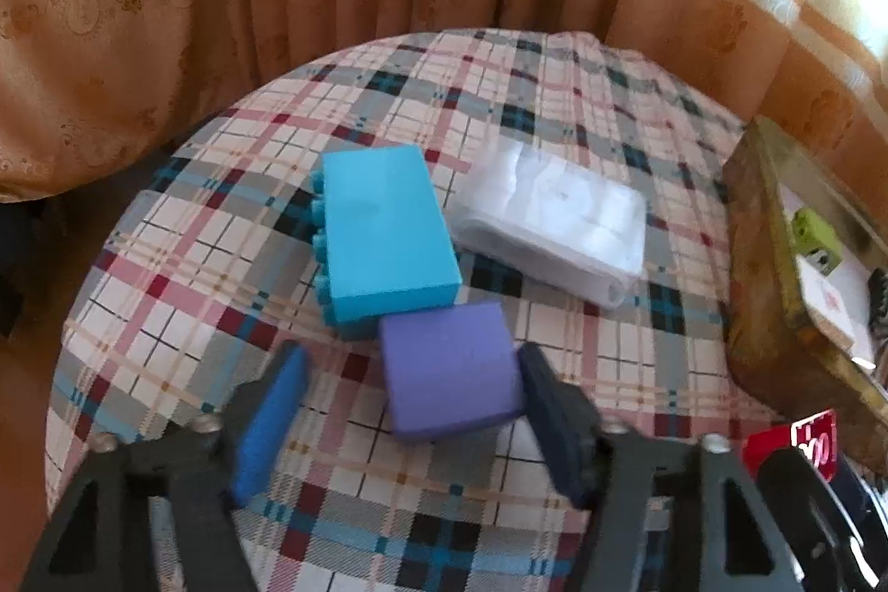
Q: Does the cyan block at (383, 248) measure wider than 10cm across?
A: no
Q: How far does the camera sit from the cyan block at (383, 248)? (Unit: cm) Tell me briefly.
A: The camera is separated from the cyan block at (383, 248) by 11.4cm.
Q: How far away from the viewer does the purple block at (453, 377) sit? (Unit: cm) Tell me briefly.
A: The purple block at (453, 377) has a depth from the camera of 10.3cm.
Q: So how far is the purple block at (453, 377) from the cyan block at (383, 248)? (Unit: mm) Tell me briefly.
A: Going straight from the purple block at (453, 377) to the cyan block at (383, 248) covers 43mm.
